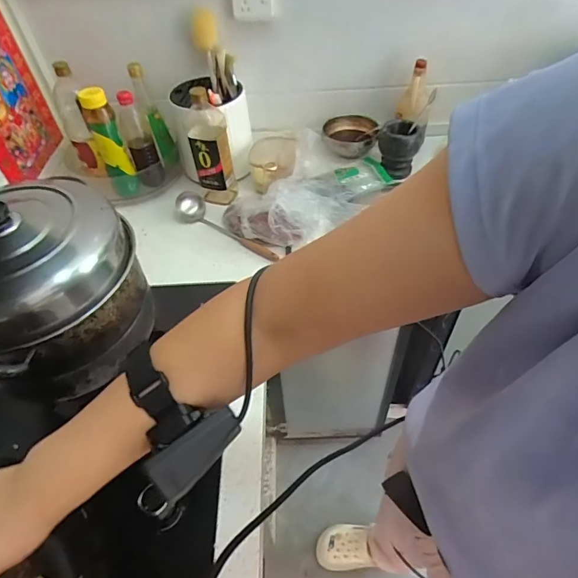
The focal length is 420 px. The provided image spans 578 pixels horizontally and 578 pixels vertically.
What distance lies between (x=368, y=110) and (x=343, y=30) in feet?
0.650

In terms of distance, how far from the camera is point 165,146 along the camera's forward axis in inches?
40.24

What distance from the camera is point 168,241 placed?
984mm

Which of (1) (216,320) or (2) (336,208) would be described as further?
(2) (336,208)

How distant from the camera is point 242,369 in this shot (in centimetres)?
32.7

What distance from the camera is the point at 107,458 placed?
1.003 ft

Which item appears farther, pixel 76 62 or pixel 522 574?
pixel 76 62

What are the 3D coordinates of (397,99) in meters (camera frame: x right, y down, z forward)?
(0.282, -0.495, 1.091)

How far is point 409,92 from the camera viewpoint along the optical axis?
1.052 m

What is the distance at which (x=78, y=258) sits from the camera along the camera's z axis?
57.4 cm

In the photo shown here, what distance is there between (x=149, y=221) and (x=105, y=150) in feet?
0.601

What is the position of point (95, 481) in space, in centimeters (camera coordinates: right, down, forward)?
(-14.1, 14.0, 30.6)

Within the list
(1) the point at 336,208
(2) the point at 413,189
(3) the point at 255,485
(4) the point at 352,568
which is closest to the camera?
(2) the point at 413,189

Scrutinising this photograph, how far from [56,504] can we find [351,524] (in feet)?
3.899

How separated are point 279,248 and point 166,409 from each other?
0.651m

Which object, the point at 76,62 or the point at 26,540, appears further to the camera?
the point at 76,62

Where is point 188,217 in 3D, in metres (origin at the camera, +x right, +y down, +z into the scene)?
(-0.238, -0.170, 0.992)

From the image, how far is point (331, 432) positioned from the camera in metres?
1.389

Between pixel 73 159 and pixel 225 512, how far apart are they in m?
0.894

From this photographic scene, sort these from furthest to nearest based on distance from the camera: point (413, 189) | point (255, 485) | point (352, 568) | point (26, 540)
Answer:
point (352, 568)
point (255, 485)
point (26, 540)
point (413, 189)

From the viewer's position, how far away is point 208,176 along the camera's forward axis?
983mm

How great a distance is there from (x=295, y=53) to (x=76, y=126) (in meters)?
0.552

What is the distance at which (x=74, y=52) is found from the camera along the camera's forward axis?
1.037m
